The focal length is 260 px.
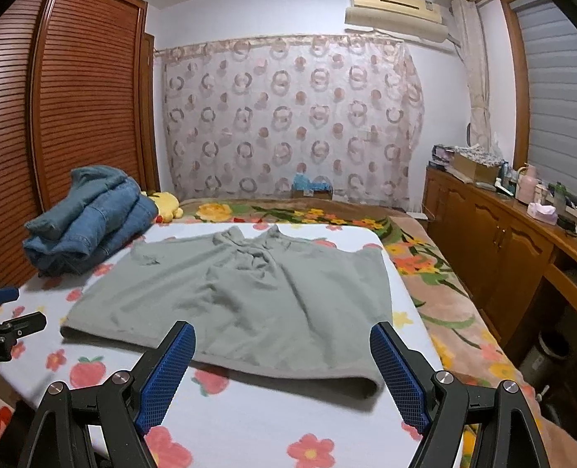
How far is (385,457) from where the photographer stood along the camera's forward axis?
0.406 feet

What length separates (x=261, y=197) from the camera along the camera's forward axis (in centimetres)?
232.5

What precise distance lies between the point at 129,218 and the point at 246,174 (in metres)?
1.87

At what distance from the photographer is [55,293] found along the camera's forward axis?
27.5 centimetres

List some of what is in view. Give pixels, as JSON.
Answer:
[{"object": "yellow plush toy", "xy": [164, 204]}]

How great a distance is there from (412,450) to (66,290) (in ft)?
1.50

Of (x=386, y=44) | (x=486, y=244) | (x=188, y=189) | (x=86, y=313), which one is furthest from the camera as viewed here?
(x=188, y=189)

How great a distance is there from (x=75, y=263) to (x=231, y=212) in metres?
1.01

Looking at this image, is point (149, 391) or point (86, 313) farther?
point (86, 313)

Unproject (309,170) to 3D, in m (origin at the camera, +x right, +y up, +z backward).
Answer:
(0.178, 0.533, -2.188)

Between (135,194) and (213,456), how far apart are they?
0.50m

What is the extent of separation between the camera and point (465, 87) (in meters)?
1.66

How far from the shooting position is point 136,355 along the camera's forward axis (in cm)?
20.3

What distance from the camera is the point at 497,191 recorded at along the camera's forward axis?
4.179ft

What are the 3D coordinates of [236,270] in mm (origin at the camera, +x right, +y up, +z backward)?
(-70, -49, -355)

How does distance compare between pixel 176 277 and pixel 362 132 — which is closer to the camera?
pixel 176 277

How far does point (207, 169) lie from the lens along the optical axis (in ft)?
7.54

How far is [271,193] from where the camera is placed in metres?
2.30
